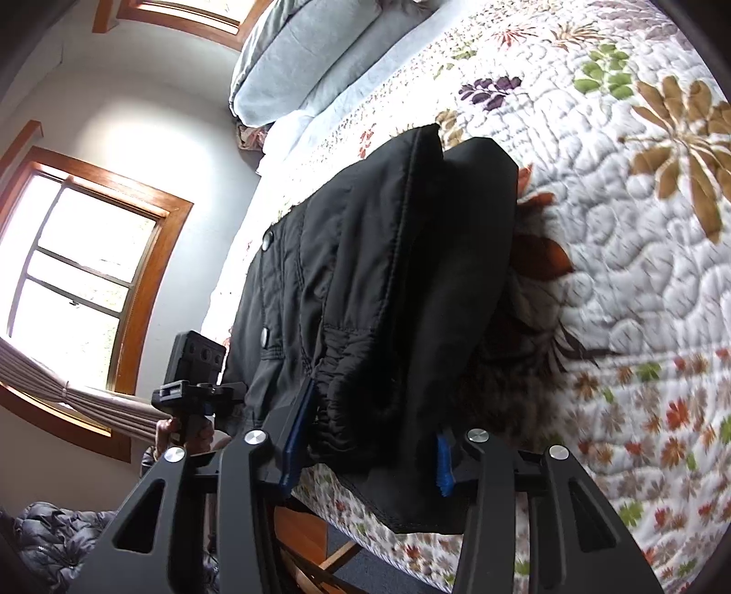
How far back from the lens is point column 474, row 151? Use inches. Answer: Point column 474, row 151 sits about 5.2 in away.
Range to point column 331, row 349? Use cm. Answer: Its depth is about 11.9 cm.
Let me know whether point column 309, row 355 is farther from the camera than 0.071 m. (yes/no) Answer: yes
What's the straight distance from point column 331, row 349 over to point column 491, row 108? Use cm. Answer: About 27.5 cm, straight-line.
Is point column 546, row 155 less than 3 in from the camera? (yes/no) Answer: no
